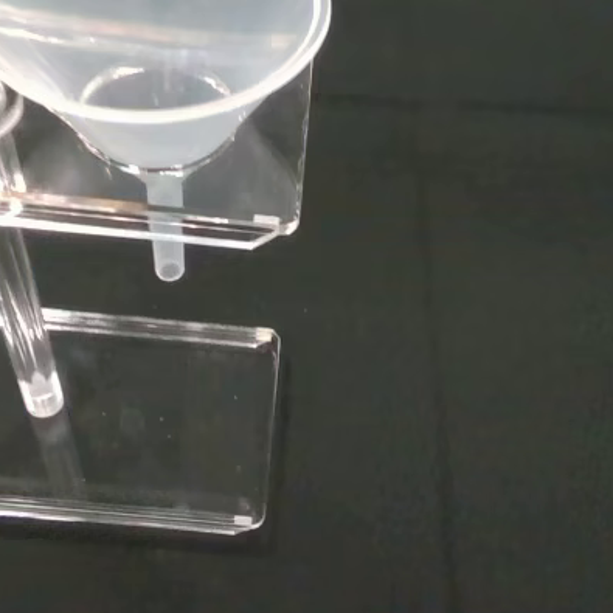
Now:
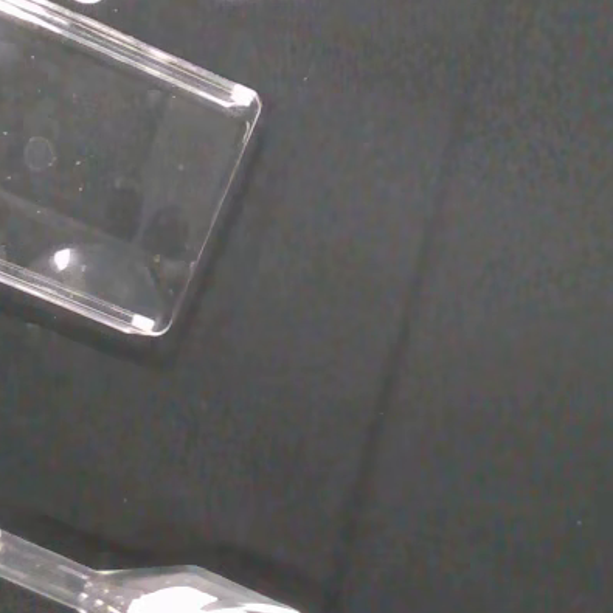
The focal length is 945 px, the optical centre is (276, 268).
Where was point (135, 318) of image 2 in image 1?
[236, 519]
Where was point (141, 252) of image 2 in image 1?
[225, 469]
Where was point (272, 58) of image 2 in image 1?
[276, 302]
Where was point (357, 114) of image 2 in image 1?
[351, 322]
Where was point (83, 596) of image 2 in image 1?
out of view
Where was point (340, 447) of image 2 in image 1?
[425, 573]
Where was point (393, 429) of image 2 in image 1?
[461, 546]
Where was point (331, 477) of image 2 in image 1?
[426, 598]
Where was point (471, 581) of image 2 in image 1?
out of view
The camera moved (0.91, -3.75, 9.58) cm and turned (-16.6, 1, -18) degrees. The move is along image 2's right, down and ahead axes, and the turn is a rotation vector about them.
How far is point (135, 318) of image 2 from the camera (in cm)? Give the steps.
Same point in image 1: (236, 519)
Lens distortion: small
Corrected for the turn = (236, 519) rotated by (16.6, -1, 18) degrees = (190, 218)
Parallax in y = 218 - 318 = -100 px
Pixels from centre = 218 - 268 = -50 px
Depth = (focal length * move down - pixels from centre * move ahead) / parallax = (945 * (-3.75) - (-50) * 9.58) / (-100) = (-3543.75 - (-479)) / (-100) = -3064.75 / (-100) = 30.6 cm
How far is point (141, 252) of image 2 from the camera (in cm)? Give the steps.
Same point in image 1: (225, 469)
Lens distortion: small
Corrected for the turn = (225, 469) rotated by (16.6, -1, 18) degrees = (193, 169)
Parallax in y = 169 - 252 = -83 px
Pixels from centre = 169 - 268 = -99 px
Depth = (focal length * move down - pixels from centre * move ahead) / parallax = (945 * (-3.75) - (-99) * 9.58) / (-83) = (-3543.75 - (-948.42)) / (-83) = -2595.33 / (-83) = 31.3 cm
